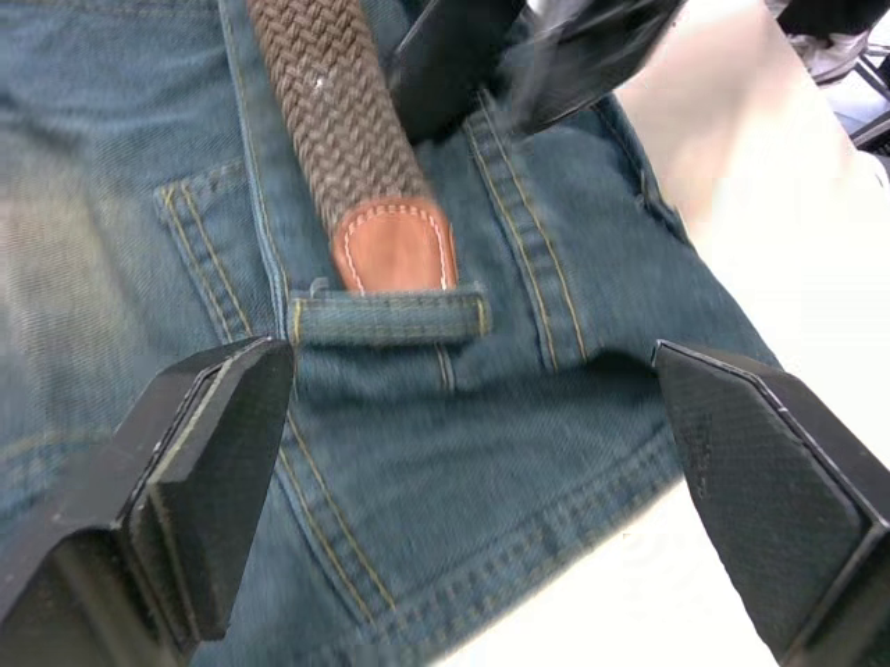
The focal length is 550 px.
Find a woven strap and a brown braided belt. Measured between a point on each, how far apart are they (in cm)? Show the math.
Woven strap: pixel (316, 45), depth ≈ 16.9 cm
Brown braided belt: pixel (387, 228), depth ≈ 15.2 cm
Gap across the image ≈ 6.5 cm
Depth gap = 16.9 − 15.2 = 1.7 cm
Straight-line distance = √(gap across the image² + depth gap²) = √(6.5² + 1.7²) = 6.7 cm
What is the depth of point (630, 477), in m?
0.143
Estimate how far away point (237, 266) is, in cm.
17.3
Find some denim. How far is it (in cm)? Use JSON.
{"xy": [477, 431], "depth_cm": 14.5}
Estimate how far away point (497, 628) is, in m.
0.133
